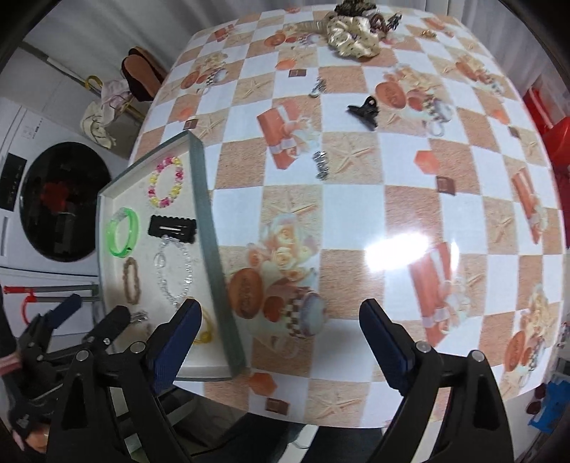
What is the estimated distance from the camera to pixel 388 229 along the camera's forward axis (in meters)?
0.19

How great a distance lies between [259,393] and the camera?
201 mm

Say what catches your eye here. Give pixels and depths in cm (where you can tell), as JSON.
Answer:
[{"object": "checked tablecloth", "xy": [356, 214], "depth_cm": 20.2}, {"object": "red container", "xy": [556, 139]}, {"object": "shallow white tray", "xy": [210, 228], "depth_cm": 23.1}]

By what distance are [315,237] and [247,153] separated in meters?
0.13

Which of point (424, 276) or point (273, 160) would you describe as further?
point (273, 160)

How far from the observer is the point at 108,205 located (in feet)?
0.95

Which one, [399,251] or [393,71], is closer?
[399,251]

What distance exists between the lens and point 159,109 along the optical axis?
0.31 m

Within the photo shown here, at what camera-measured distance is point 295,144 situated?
9.04 inches

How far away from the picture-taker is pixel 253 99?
10.09 inches

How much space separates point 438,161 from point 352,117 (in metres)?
0.11

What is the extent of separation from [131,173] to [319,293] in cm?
30.9

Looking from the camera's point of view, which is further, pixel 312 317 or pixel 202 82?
pixel 202 82

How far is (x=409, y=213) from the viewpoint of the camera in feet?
0.61

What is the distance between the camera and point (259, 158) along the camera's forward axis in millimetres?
239

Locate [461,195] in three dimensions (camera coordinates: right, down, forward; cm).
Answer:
(19.7, -5.2, 17.2)

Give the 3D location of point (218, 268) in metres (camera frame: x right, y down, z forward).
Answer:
(-0.064, 0.026, 0.223)

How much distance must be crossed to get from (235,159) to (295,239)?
12.4cm
